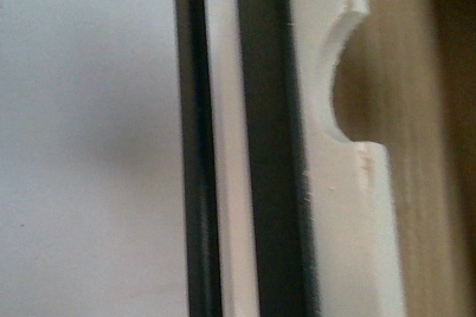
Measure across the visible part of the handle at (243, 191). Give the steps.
Physical span: about 3.8 cm
Edge pixels: (185, 194), (306, 188)
Span in pixels = sqrt((306 - 185)^2 + (194 - 188)^2) = 121 px
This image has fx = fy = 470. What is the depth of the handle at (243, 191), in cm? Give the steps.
Depth = focal length * physical span / span in pixels = 470 * 3.8 / 121 = 14.8 cm
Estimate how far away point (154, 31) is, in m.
0.337
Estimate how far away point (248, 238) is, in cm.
16.9
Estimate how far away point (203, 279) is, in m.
0.140
